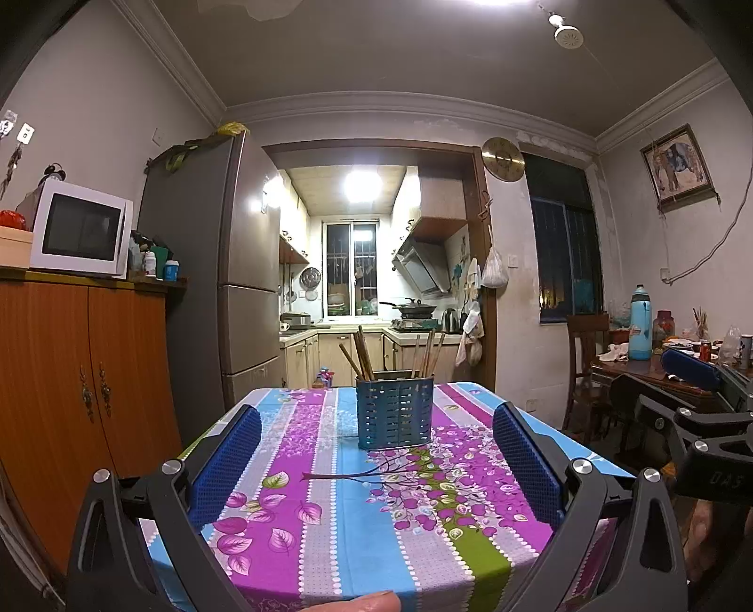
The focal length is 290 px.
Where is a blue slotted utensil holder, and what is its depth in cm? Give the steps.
Pixel: (394, 412)
Edges: (356, 411), (432, 408)
Apparent span = sqrt((432 - 356)**2 + (411 - 408)**2) = 76 px
Physical span ~ 14.1 cm
Distance from the camera = focal length * physical span / apparent span = 290 * 14.1 / 76 = 53.8 cm
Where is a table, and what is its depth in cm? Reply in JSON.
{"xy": [329, 541], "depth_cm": 26.2}
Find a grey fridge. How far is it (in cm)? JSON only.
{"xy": [226, 292], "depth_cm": 98.3}
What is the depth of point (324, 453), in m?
0.492
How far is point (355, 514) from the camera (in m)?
0.317
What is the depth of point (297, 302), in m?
3.733
